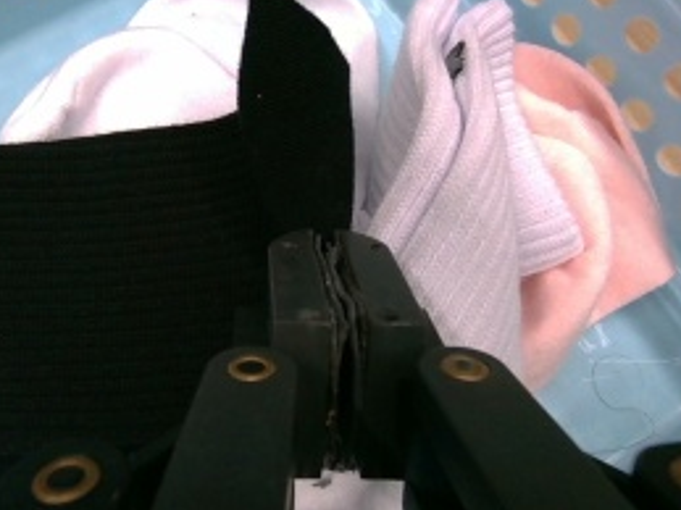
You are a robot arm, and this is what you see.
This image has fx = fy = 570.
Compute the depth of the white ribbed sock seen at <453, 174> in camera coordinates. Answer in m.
roughly 0.112 m
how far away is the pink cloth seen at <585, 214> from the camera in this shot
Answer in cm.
roughly 14.7 cm
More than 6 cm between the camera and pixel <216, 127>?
yep
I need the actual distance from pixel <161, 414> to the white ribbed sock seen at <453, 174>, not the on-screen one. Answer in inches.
roughly 2.8 in
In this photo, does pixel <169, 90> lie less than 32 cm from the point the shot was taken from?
yep
